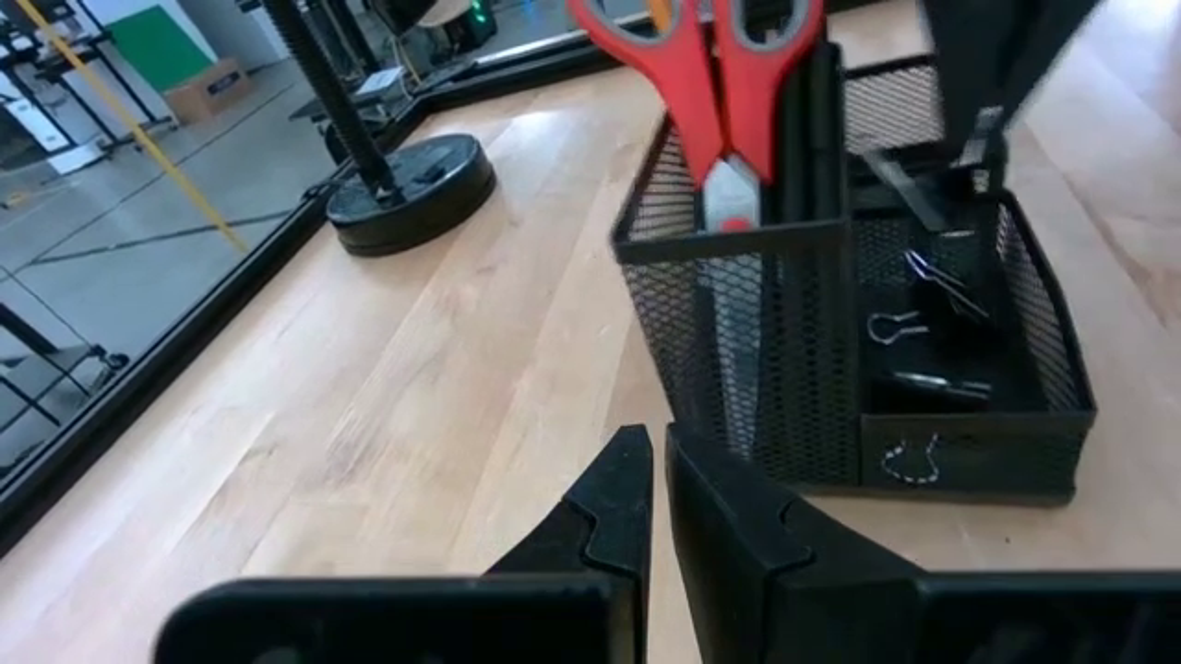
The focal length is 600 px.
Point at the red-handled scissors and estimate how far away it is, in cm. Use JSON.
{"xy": [724, 122], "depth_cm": 17.5}
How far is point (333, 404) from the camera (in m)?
0.30
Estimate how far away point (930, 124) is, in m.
0.29
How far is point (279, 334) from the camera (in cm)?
37.7
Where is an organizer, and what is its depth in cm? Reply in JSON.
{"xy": [751, 297], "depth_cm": 14.6}
